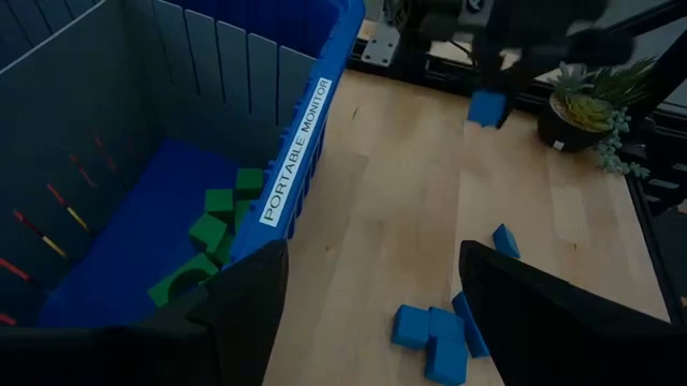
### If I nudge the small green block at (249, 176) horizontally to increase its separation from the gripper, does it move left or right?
Left

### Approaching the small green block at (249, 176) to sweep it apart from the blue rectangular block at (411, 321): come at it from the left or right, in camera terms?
Right

